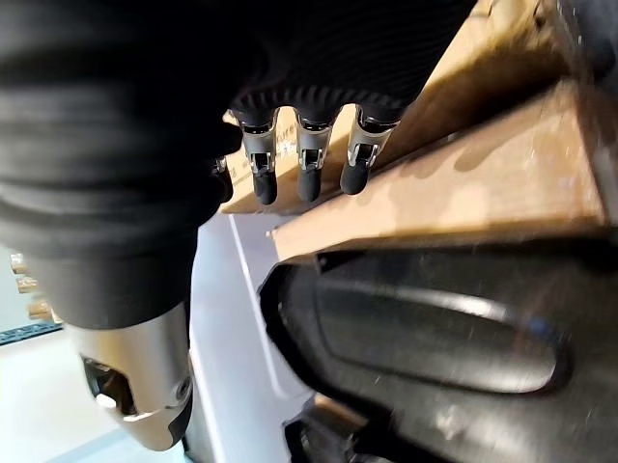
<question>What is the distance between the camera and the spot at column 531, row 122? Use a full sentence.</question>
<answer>The spot at column 531, row 122 has a depth from the camera of 14.3 centimeters.</answer>
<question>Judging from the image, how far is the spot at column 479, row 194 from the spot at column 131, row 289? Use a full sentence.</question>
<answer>The spot at column 131, row 289 lies at a distance from the spot at column 479, row 194 of about 17.3 centimeters.</answer>
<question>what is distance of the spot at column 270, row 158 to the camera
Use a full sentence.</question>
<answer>The range from the camera to the spot at column 270, row 158 is 15.1 centimeters.</answer>
